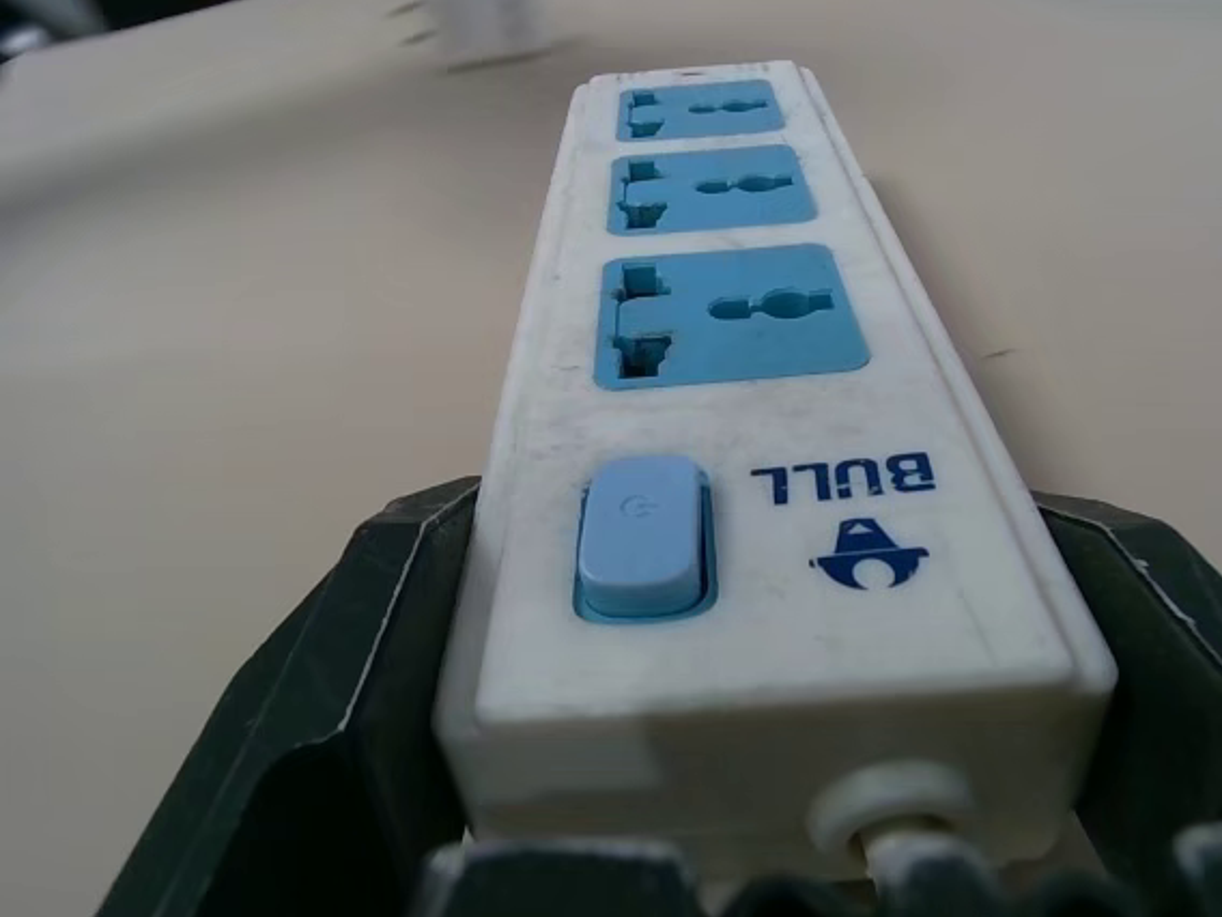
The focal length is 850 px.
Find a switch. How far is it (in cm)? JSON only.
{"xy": [640, 534], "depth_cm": 7.3}
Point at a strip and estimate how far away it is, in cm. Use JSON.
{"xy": [732, 429], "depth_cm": 8.8}
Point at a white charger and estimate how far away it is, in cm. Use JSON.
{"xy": [478, 11], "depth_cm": 33.6}
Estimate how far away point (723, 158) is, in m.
0.148
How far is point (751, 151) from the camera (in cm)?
15.1
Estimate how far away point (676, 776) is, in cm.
6.7
